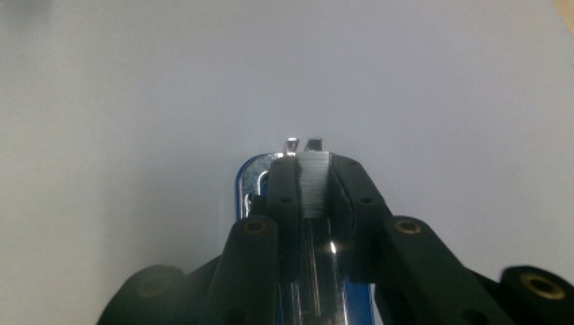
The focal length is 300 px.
For the point at [222, 183] and the stapler at [314, 186], which is farther from the camera? Answer in a sentence.

Given the point at [222, 183] and the stapler at [314, 186], the farther one from the lens is the point at [222, 183].

Please report the distance between the lens and the point at [437, 130]. Report lengths in meters. Answer in a sentence.

The point at [437, 130] sits 0.167 meters from the camera.

How far back from the lens is the point at [404, 171], in meters? Answer in a sentence.

From the viewpoint of this photo, the point at [404, 171] is 0.156 meters away.

